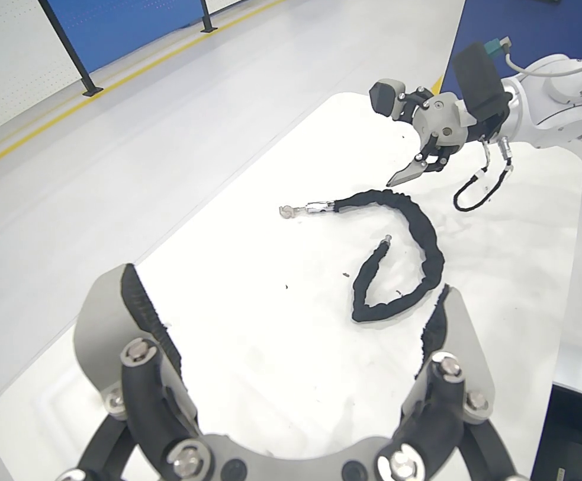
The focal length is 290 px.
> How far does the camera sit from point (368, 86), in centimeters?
216.0 centimeters.
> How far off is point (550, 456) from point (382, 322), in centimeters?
57.6 centimeters.
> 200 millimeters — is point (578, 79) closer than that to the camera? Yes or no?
No.
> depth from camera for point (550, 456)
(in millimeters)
507 millimeters.
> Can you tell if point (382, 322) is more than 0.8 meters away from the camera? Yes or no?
No.
